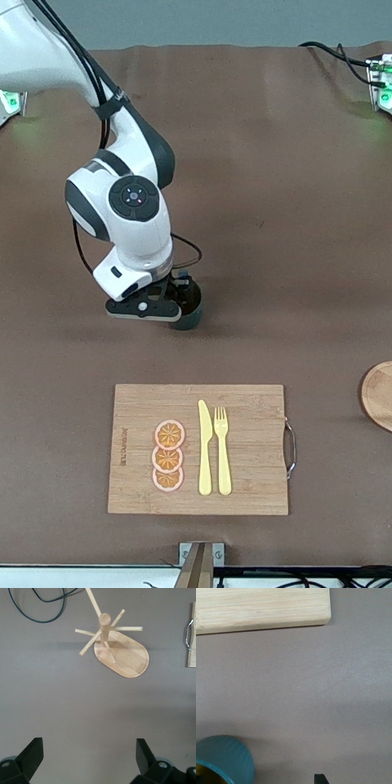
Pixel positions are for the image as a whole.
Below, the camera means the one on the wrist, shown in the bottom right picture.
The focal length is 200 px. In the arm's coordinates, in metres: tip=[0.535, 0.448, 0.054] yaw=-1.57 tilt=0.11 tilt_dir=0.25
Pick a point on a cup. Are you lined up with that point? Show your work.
Cup: at (229, 760)
Spot straight below the gripper: (263, 761)
Offset right in the image ≈ -0.021 m
Offset up in the image ≈ 0.021 m
Image right, in the arm's axes = (cos(yaw), sin(yaw)) = (cos(-1.57), sin(-1.57)) = (0.001, -1.000)
Image up, in the arm's axes = (-sin(yaw), cos(yaw)) = (1.000, 0.001)
Move = offset right · image right + offset up · image up = -0.021 · (0.001, -1.000) + 0.021 · (1.000, 0.001) = (0.021, 0.021) m
New position = tip + move = (0.535, 0.448) + (0.021, 0.021) = (0.556, 0.469) m
Distance to move = √(0.021² + 0.021²) = 0.030 m
Lined up (within 0.02 m)? 0.030 ≥ 0.02, so no
